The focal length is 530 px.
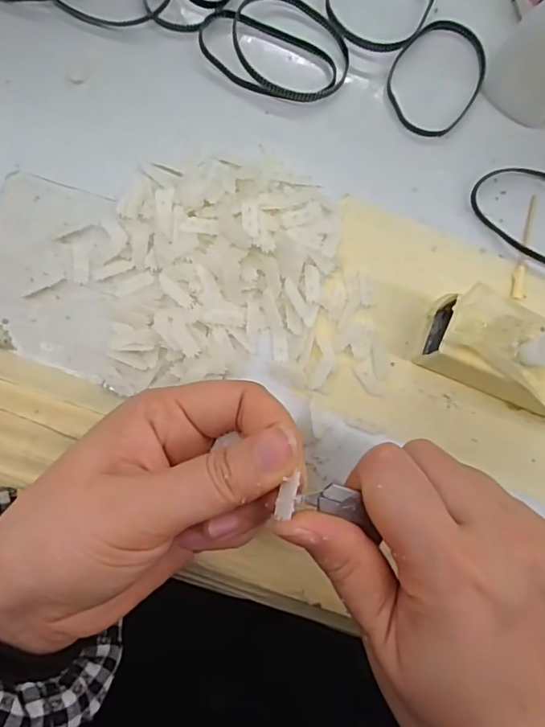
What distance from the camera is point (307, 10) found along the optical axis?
282 millimetres

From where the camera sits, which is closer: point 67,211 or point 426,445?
point 426,445

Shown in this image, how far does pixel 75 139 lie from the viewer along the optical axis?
263 mm

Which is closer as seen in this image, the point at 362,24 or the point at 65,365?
the point at 65,365

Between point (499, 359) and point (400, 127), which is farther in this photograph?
point (400, 127)

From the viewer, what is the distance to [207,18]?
271mm

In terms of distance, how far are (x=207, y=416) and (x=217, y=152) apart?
148 mm

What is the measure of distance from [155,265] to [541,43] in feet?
0.698

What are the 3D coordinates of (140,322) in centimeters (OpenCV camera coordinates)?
(-6.3, -2.0, 25.1)

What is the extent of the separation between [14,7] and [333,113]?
17.2 cm

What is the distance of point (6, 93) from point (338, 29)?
0.174 m

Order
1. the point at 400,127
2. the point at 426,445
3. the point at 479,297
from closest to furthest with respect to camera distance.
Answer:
1. the point at 426,445
2. the point at 479,297
3. the point at 400,127

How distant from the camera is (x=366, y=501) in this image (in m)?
0.174

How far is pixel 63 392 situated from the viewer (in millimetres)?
243

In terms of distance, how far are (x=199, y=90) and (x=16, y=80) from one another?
0.296 ft

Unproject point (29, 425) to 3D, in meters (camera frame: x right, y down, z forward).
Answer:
(-0.108, 0.028, 0.234)

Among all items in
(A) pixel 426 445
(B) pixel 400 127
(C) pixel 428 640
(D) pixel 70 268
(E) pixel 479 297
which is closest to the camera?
(C) pixel 428 640

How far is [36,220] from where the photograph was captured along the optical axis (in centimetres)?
25.6

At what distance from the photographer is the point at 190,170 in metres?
0.264

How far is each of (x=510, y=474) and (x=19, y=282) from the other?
0.256 metres

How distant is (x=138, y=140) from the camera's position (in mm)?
265

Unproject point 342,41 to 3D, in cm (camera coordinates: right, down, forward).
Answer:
(3.7, -17.2, 28.2)

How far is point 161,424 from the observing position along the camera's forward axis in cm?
19.1
